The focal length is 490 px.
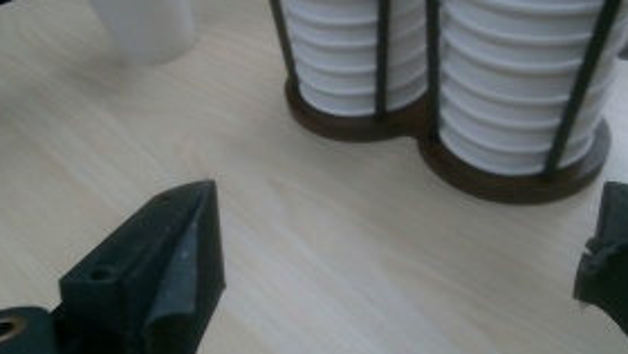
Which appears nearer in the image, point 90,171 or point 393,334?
point 393,334

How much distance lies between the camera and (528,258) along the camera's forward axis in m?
0.221

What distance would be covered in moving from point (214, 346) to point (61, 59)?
1.049ft

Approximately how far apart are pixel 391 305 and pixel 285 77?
8.03 inches

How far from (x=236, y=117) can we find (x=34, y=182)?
128 millimetres

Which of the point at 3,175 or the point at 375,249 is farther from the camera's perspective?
the point at 3,175

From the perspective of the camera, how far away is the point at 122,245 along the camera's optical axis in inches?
2.93

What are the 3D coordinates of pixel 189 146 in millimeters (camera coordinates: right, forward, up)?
(-78, 320, 19)

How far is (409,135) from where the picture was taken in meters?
0.294

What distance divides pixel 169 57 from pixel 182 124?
0.299ft

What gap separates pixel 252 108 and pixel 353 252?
144 millimetres

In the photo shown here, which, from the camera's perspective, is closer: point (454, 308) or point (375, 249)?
point (454, 308)

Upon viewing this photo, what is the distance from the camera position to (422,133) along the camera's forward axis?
0.911ft

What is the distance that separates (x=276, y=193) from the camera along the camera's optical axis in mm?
277

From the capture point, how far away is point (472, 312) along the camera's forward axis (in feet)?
0.678

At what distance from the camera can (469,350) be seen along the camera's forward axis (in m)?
0.195

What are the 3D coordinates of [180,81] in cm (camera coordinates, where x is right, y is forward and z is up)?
(-10.0, 37.8, 7.2)

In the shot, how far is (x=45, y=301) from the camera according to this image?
24.7cm

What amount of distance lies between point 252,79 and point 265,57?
0.102 feet

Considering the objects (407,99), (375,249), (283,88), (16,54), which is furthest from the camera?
(16,54)

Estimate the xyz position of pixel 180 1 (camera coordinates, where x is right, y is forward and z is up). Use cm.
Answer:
(-10.2, 38.4, 13.6)

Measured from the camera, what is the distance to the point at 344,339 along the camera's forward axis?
20.8 centimetres

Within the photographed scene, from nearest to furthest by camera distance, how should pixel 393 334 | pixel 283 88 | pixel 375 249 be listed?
pixel 393 334 → pixel 375 249 → pixel 283 88
